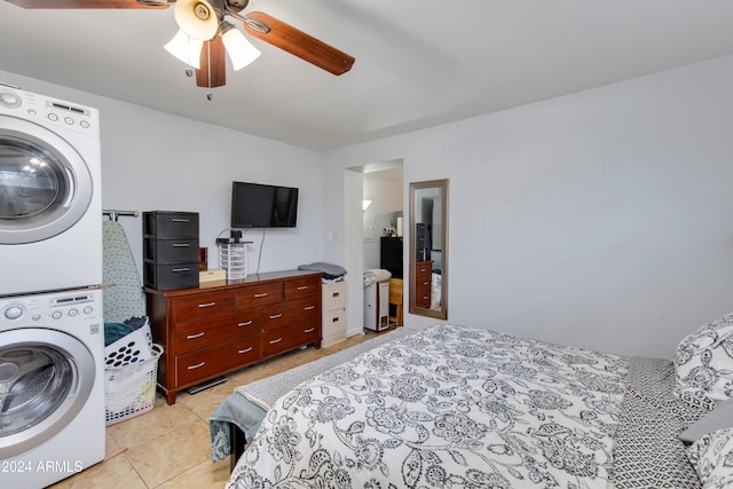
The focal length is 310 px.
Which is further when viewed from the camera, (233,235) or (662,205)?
(233,235)

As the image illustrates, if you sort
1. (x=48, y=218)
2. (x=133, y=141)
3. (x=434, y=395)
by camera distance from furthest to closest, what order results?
(x=133, y=141) → (x=48, y=218) → (x=434, y=395)

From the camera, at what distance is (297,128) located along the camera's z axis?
3.14 meters

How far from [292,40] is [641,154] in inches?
91.7

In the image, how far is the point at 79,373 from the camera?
5.28 ft

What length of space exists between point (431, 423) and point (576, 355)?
114 cm

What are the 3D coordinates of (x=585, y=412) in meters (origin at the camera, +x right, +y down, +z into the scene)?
(0.80, 0.62, 1.15)

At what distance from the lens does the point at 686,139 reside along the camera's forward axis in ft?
6.51

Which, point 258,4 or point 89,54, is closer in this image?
point 258,4

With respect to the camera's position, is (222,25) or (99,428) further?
(99,428)

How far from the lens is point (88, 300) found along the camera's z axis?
5.39 ft

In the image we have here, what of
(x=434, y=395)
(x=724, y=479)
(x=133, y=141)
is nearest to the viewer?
(x=724, y=479)

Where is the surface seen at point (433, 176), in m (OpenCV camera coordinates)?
(0.66, -0.67, 3.09)

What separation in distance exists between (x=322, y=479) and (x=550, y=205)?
7.93ft

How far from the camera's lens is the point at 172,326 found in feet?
7.70

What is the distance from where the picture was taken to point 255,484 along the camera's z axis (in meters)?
1.13

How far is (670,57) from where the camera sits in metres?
1.88

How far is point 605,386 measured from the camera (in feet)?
4.44

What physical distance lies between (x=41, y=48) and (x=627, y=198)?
380 centimetres

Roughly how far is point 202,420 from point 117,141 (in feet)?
7.36

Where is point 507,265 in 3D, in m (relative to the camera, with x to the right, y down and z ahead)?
(1.21, 0.18, 2.68)

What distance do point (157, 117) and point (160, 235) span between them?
1106mm

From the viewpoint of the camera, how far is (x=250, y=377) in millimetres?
2830
